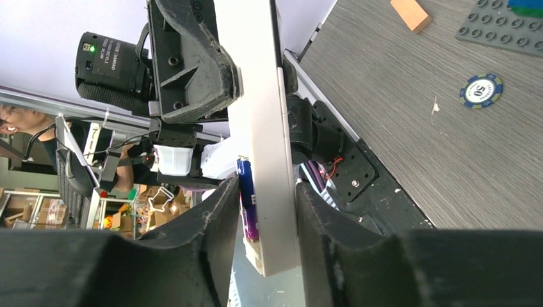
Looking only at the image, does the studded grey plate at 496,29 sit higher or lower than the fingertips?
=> higher
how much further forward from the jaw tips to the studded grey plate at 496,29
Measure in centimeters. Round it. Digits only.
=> 21
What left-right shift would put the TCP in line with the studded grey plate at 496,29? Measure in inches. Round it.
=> right by 10
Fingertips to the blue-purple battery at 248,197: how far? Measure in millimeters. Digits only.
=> 14
